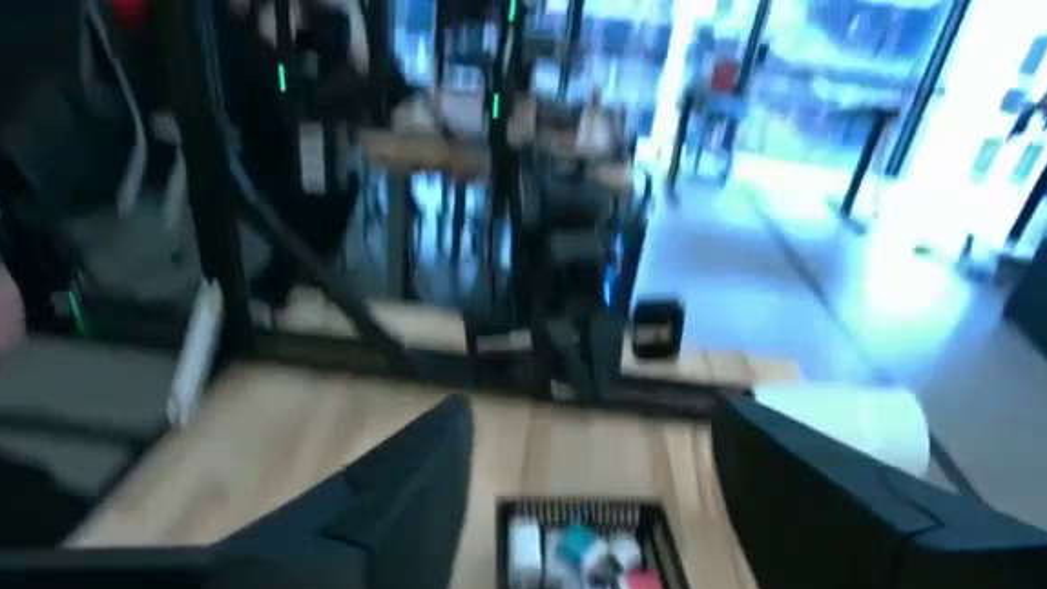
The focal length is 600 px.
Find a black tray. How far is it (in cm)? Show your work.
Pixel: (633, 516)
Opposite edges: (497, 564), (681, 564)
Apparent size = 681 - 497 = 184 px
Actual size: about 15.6 cm
Distance = focal length * actual size / apparent size = 600 * 15.6 / 184 = 50.9 cm
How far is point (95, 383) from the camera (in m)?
0.665
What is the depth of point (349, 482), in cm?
7.2
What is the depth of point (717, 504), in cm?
63.0
